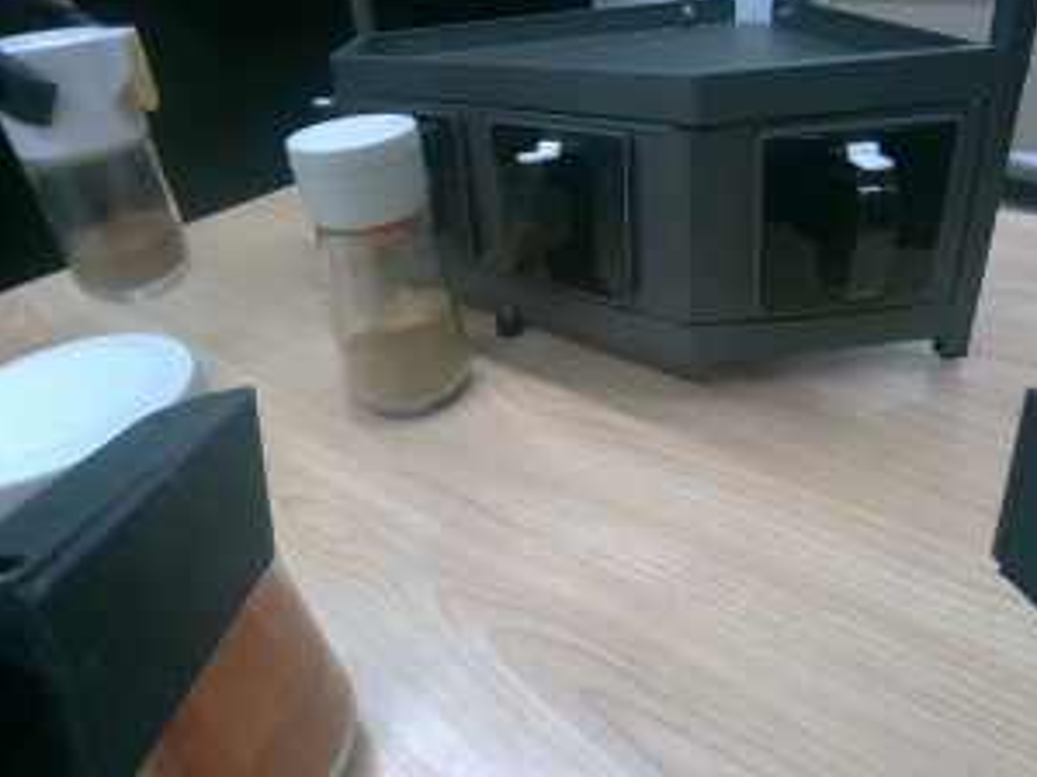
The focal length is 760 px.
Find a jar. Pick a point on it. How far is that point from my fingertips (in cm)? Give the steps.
Where the fingertips would meet: pixel (622, 419), depth ≈ 11.2 cm
Jar: pixel (358, 154), depth ≈ 32.0 cm
Forward = object depth - fingertip depth = 32.0 - 11.2 = 20.8 cm
Right of the fingertips ≈ -9.5 cm
Down from the fingertips ≈ -9.7 cm
Straight-line distance = √(forward² + right² + down²) = √(20.8² + (-9.5)² + (-9.7)²) = 24.8 cm
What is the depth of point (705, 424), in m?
0.36
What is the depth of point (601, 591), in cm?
28.1
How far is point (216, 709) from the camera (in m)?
0.17
